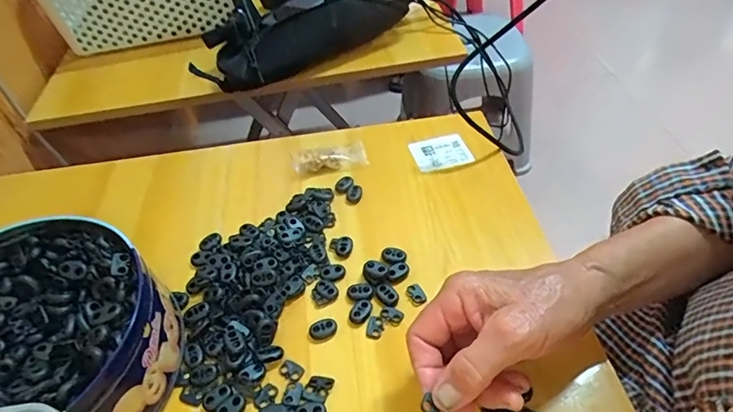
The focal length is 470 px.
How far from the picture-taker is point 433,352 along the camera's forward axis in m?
0.295

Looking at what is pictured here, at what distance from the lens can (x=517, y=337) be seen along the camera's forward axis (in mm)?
263

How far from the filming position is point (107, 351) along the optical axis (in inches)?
11.67

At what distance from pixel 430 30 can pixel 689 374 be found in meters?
0.545

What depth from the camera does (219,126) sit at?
1456 millimetres

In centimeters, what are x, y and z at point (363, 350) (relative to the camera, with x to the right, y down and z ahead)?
(-0.2, 10.9, 35.8)

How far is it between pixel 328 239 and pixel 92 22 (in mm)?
557

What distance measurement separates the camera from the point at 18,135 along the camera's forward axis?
0.620 metres

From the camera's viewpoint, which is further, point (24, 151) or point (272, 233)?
point (24, 151)

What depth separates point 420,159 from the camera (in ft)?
1.647

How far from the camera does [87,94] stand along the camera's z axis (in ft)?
2.681

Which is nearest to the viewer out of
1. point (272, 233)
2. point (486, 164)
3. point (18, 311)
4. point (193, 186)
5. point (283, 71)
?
point (18, 311)

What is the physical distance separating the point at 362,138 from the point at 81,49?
506mm

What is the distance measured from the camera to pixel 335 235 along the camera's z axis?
43.8 cm

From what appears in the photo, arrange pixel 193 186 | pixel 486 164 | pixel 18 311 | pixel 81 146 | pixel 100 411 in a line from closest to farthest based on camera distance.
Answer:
pixel 100 411
pixel 18 311
pixel 486 164
pixel 193 186
pixel 81 146

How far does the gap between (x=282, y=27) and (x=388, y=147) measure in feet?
0.744

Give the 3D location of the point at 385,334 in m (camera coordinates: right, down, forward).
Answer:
(0.015, 0.100, 0.366)

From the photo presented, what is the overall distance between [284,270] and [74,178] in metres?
0.311

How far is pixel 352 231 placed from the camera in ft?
1.433

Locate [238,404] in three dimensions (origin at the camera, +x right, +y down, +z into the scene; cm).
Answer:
(-9.0, 13.9, 33.1)

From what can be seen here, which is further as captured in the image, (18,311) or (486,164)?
(486,164)

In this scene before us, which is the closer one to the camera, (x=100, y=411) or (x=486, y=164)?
(x=100, y=411)

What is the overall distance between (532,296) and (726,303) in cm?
12.6
